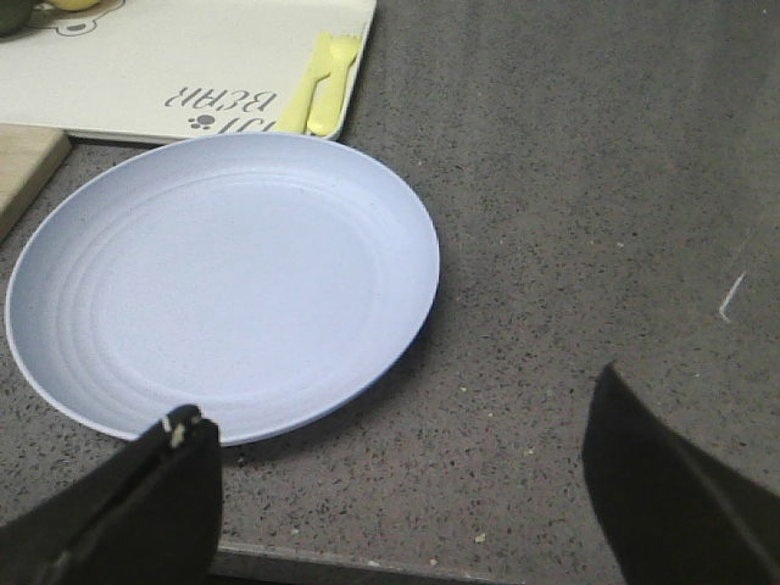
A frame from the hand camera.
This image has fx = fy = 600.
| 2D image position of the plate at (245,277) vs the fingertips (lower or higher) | higher |
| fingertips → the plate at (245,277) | 26cm |
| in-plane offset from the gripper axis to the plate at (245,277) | left: 9cm, down: 5cm |
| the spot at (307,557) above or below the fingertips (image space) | below |
